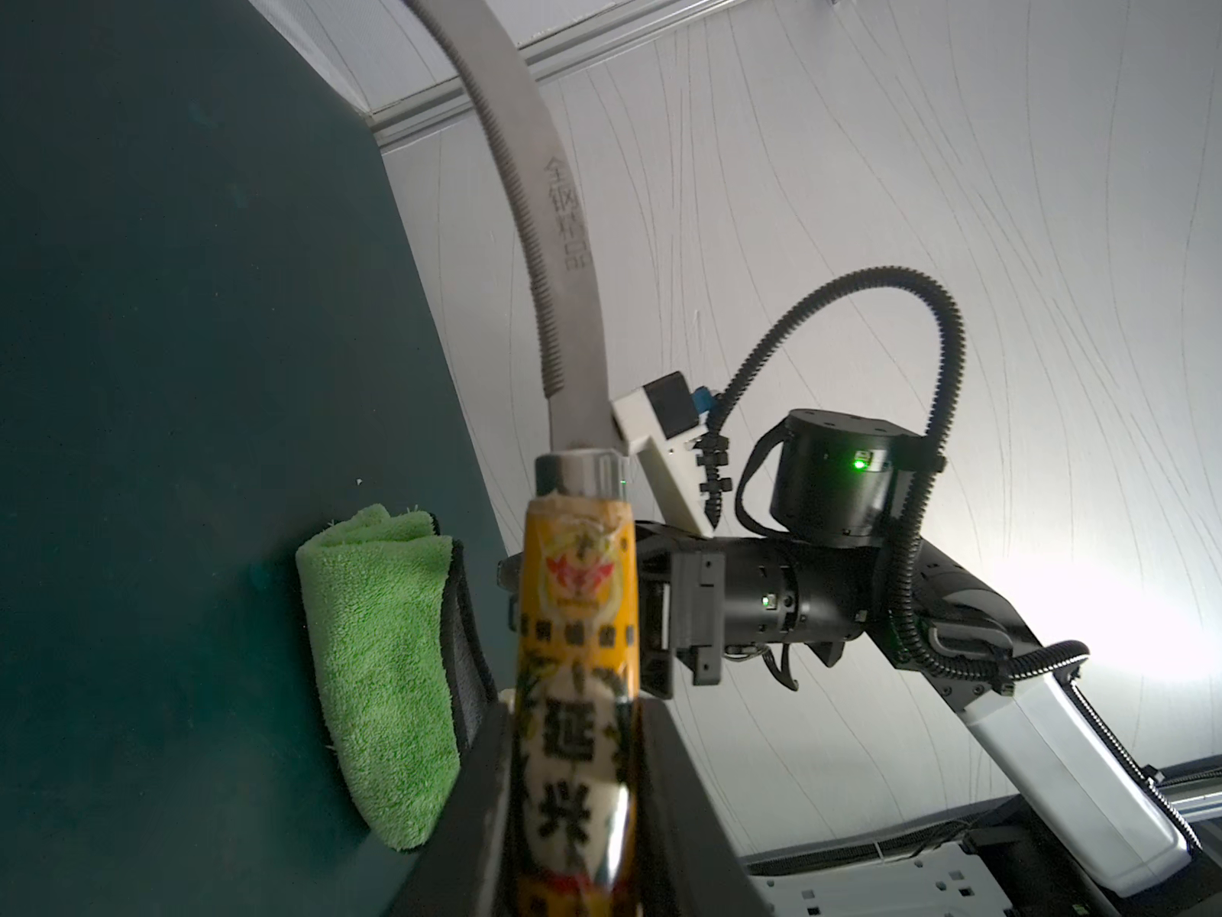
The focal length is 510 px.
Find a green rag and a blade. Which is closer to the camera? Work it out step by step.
Green rag: pixel (373, 565), depth ≈ 25.6 cm
Blade: pixel (551, 227), depth ≈ 7.7 cm
Depths: 7.7 < 25.6
Answer: blade
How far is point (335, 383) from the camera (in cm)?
35.9
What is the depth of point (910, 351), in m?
0.623
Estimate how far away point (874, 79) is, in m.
0.591
